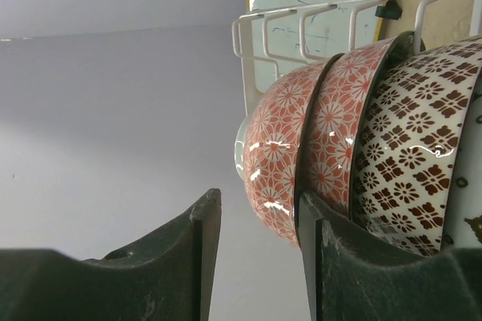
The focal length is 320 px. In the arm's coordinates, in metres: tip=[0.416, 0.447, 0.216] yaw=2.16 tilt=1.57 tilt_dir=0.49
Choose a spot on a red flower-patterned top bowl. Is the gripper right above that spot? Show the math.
Red flower-patterned top bowl: pixel (273, 134)
Spot straight below the gripper: (278, 195)
Offset right in the image: about -0.018 m
Offset up in the image: about -0.023 m (measured in the arm's xy plane; from this camera angle, the point appears above the landing spot)
Image right, in the arm's axes = (cos(yaw), sin(yaw)) = (cos(2.16), sin(2.16)) = (-0.556, 0.831)
Image up, in the arm's axes = (-sin(yaw), cos(yaw)) = (-0.831, -0.556)
Move = offset right * image right + offset up * image up = -0.018 * (-0.556, 0.831) + (-0.023) * (-0.831, -0.556) = (0.029, -0.002) m
Goal = tip + move = (0.416, 0.447) + (0.029, -0.002) = (0.445, 0.445) m
Distance to move = sqrt(0.029^2 + (-0.002)^2) = 0.029 m
Lined up (within 0.02 m)? 0.029 >= 0.02, so no
